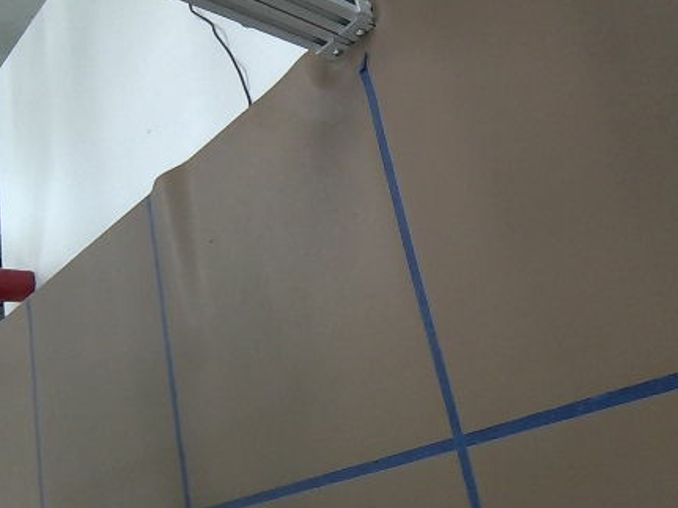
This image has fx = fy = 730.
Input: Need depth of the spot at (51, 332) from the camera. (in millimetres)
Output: 1139 mm
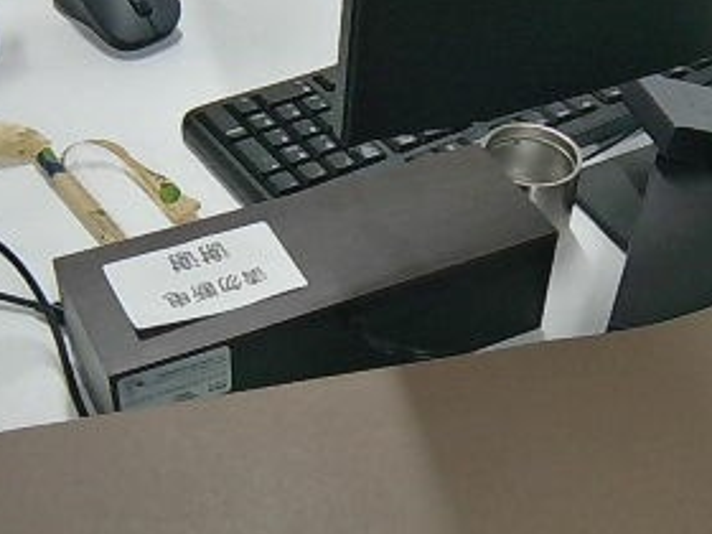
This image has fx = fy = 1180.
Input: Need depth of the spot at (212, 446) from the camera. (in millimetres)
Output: 428 mm
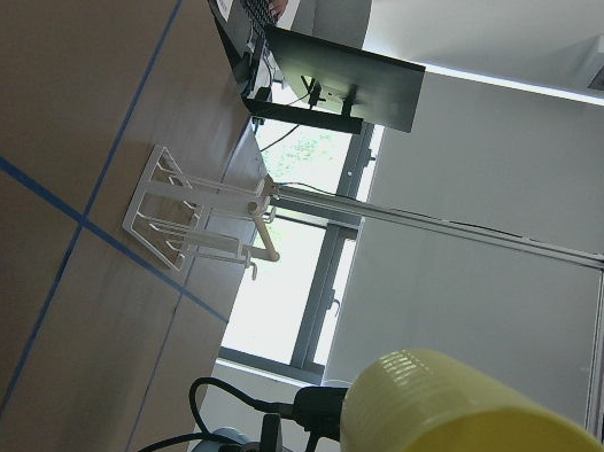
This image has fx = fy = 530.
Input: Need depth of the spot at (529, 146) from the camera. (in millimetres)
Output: 2779 mm
